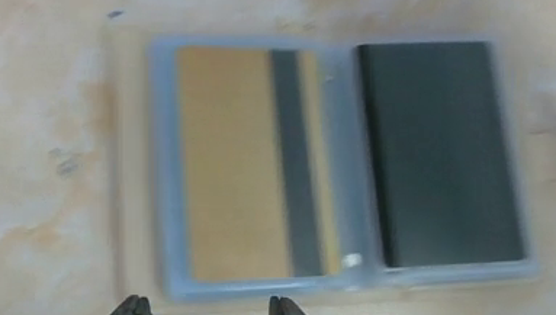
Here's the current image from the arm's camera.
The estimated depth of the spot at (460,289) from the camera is 9.4 in.
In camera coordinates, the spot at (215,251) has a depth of 8.4 in.
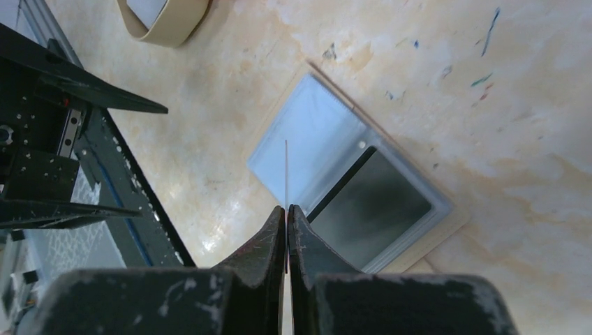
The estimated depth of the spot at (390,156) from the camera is 7.4 in.
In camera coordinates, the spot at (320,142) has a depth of 8.7 in.
